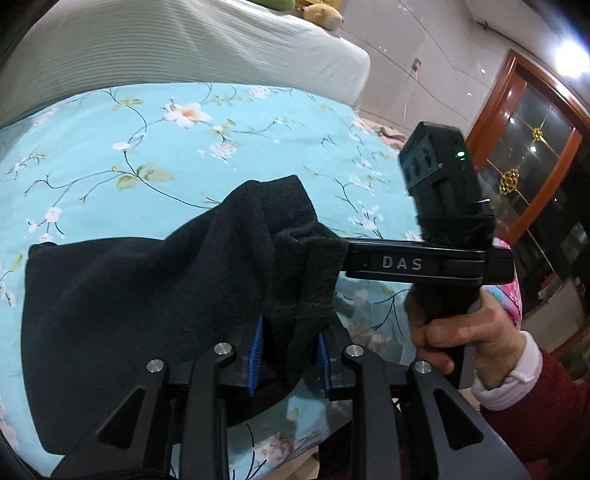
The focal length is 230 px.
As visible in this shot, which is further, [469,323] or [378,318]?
[378,318]

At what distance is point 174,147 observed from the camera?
1.026 ft

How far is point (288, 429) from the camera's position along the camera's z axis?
0.143 m

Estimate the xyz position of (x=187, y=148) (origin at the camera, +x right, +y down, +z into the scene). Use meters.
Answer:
(-0.175, -0.172, 0.324)

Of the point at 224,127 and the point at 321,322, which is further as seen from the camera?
the point at 224,127

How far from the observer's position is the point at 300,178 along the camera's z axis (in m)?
0.376

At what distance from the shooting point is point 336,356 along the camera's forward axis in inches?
3.08

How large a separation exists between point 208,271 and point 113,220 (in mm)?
158

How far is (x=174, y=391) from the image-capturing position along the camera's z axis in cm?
6.1

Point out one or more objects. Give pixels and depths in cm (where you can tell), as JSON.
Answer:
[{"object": "black fleece pants", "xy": [122, 295]}, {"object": "grey ribbed headboard", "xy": [184, 44]}, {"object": "blue floral bedsheet", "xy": [184, 155], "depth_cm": 31.3}, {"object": "wooden door", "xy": [535, 148]}]

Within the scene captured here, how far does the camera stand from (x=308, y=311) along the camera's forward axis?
0.095 metres

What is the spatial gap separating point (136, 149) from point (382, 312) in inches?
16.70

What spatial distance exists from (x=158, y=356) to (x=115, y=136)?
14.55 inches

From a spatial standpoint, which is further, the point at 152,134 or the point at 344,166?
the point at 344,166

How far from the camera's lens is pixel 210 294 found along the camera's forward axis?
15.1 centimetres

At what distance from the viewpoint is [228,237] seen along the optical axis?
15.9 cm

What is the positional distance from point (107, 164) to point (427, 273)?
391 millimetres

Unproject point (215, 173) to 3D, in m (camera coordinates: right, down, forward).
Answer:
(-0.116, -0.117, 0.317)
